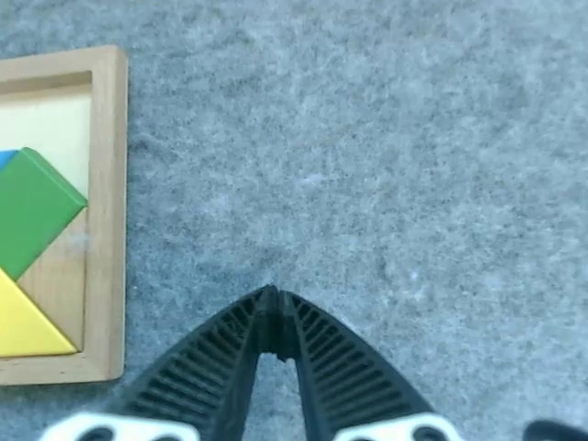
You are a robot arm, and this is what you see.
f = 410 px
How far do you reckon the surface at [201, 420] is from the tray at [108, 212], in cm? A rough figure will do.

Roughly 9 cm.

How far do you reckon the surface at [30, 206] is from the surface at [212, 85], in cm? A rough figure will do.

Roughly 8 cm.

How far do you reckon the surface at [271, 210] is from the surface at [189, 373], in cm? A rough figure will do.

Roughly 7 cm.

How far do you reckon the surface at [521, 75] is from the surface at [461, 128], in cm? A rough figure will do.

Roughly 3 cm.

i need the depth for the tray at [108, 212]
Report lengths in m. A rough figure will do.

Maybe 0.14 m.

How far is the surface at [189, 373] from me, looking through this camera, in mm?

90 mm, roughly.

